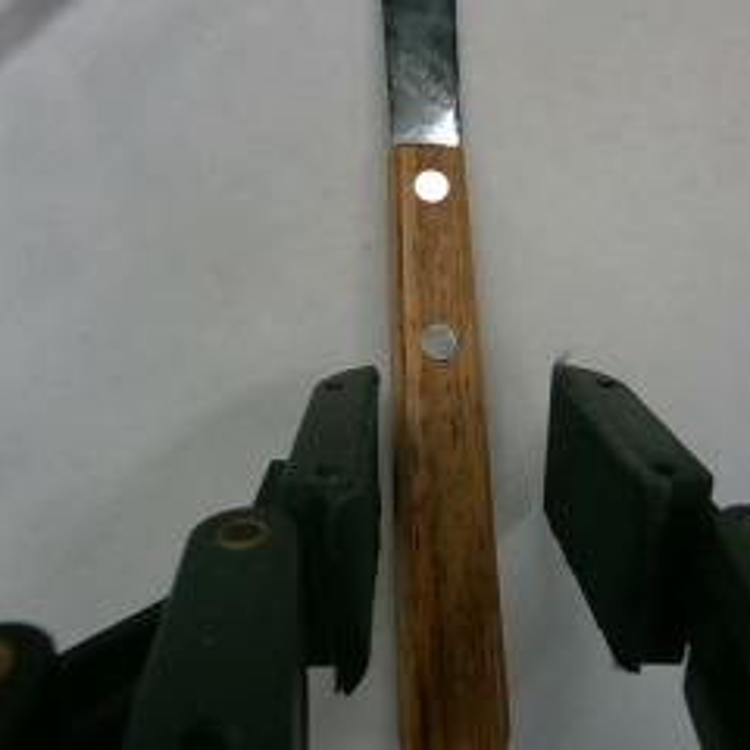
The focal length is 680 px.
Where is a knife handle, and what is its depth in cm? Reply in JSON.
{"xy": [448, 601], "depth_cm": 9.8}
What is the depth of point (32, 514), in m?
0.11
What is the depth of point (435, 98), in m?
0.12
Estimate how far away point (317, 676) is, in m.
0.11
